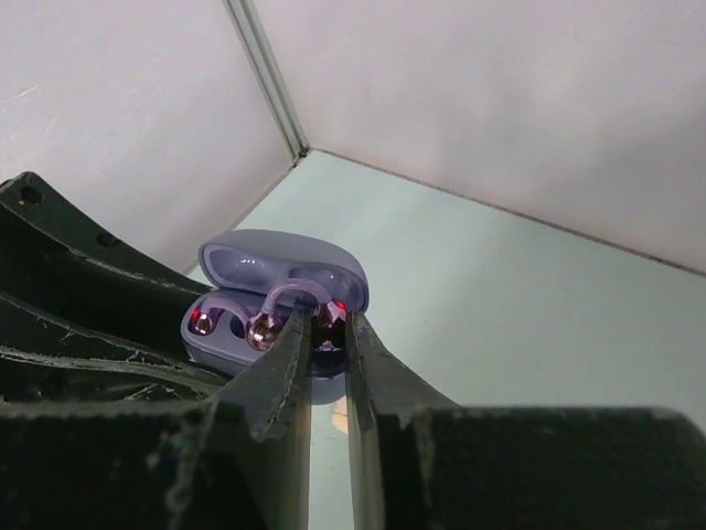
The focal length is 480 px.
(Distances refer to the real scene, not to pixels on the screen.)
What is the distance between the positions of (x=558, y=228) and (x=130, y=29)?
633 mm

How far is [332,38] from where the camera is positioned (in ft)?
2.169

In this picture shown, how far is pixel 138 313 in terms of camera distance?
175 millimetres

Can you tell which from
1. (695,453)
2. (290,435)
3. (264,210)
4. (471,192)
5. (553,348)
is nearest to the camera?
(695,453)

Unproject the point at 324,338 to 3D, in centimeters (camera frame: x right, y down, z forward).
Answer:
(-0.9, 2.2, 14.3)

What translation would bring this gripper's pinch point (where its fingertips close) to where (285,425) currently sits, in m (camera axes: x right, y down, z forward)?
(-0.002, 0.005, -0.083)

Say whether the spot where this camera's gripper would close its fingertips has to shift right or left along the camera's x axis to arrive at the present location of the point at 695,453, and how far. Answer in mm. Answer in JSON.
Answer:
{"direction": "right", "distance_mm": 31}

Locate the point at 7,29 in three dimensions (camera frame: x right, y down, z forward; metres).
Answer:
(-0.393, -0.268, 0.517)

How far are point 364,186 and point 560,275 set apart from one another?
1.115ft

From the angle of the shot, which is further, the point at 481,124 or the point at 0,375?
the point at 481,124

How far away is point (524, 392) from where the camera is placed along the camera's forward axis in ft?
1.718

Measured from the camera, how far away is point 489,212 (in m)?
0.696

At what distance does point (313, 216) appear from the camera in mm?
779

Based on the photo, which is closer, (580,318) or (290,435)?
(290,435)

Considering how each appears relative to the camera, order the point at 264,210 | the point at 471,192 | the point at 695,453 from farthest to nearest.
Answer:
the point at 264,210 → the point at 471,192 → the point at 695,453

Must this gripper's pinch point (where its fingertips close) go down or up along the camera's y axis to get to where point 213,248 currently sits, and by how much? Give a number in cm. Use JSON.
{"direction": "up", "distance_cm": 2.3}

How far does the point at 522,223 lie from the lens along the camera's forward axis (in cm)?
66.8

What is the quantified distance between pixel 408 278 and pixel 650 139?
12.41 inches

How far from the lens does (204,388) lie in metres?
0.158

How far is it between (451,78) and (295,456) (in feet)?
1.925

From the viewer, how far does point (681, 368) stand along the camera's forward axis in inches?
19.75

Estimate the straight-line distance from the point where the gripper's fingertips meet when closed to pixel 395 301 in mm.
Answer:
493

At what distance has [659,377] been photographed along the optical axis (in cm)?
50.2

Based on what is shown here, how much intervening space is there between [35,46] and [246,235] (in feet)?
1.848

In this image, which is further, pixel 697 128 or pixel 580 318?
pixel 580 318

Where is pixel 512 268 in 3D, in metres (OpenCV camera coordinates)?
(0.206, 0.005, 0.626)

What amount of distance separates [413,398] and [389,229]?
0.647 meters
